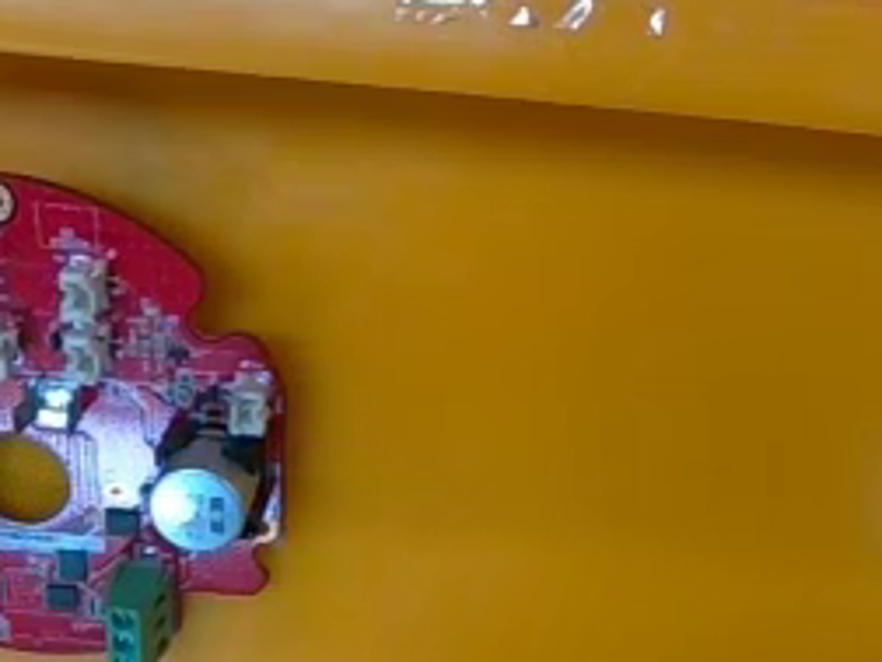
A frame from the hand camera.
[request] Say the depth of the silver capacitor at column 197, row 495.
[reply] roughly 22.0 cm
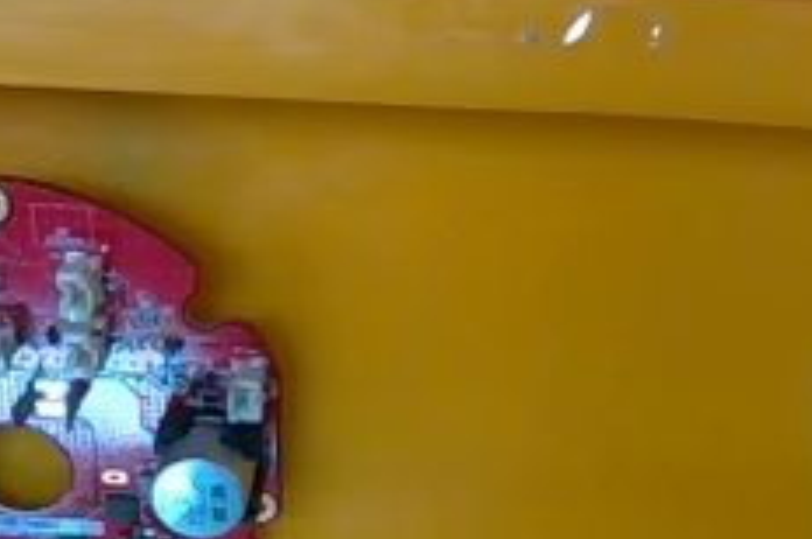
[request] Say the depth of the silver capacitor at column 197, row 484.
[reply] roughly 22.3 cm
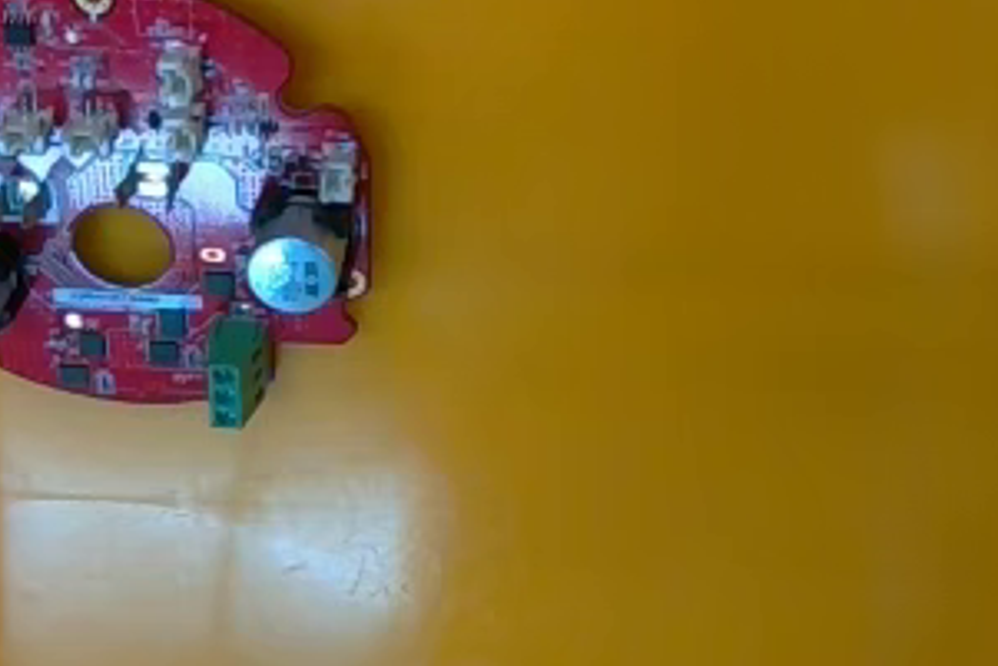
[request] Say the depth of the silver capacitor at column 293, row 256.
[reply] roughly 22.2 cm
